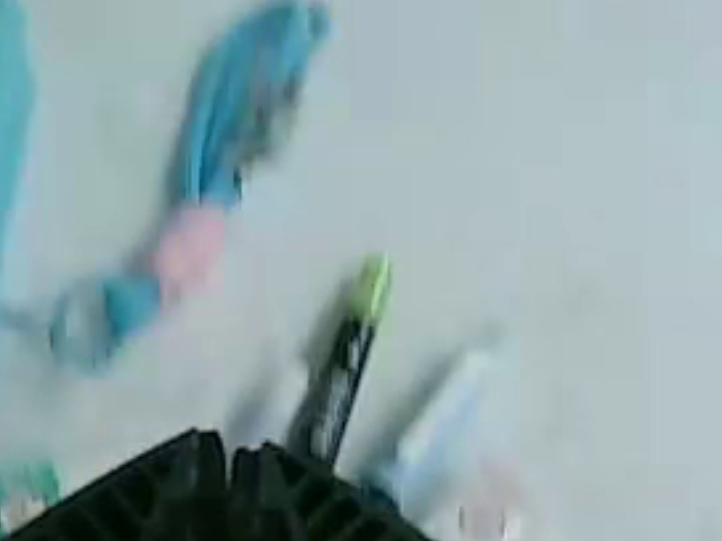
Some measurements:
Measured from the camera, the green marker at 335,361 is 29 centimeters away.
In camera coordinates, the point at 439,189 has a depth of 35 centimeters.
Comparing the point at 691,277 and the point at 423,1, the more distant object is the point at 423,1.
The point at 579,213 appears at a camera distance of 36 centimeters.
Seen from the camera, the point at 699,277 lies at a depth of 35 centimeters.
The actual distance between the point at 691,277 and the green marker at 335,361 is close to 12 centimeters.
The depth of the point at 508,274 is 33 centimeters.
